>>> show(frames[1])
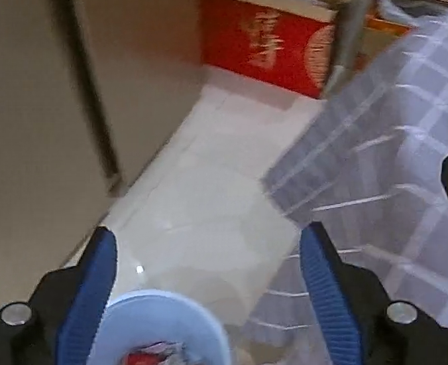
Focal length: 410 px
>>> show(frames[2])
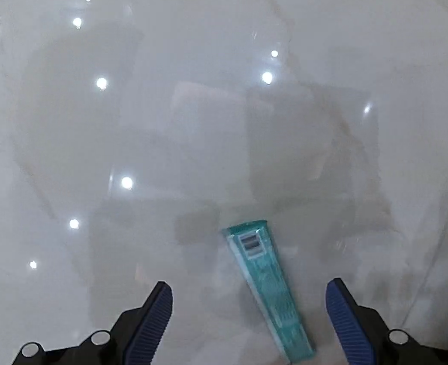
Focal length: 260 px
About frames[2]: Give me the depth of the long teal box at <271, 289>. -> 18.1 cm.
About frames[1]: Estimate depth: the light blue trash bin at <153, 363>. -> 72.5 cm.
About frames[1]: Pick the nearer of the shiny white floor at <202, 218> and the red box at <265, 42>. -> The shiny white floor.
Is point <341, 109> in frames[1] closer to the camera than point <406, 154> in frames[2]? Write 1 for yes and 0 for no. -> 0
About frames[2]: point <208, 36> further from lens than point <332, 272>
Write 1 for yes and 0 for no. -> 0
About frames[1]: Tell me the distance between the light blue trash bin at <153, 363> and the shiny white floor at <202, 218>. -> 40.5 cm.
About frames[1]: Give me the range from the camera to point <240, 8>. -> 113.9 cm.
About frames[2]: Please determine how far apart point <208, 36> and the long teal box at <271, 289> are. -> 18.2 cm.
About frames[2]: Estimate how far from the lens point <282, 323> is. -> 18.6 cm.
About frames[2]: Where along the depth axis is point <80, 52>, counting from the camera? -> 15.2 cm.
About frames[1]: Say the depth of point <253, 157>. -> 114.6 cm.
